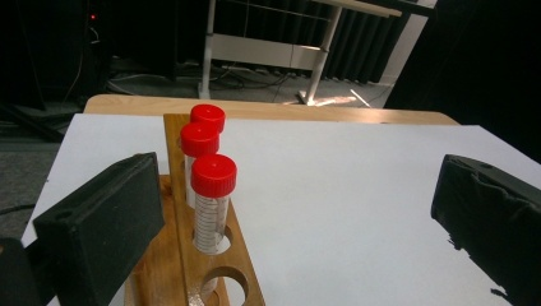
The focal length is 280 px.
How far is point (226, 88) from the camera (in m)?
1.93
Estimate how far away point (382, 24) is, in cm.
229.6
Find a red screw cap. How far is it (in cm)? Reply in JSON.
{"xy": [199, 137], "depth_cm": 14.6}
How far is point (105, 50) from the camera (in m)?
1.62
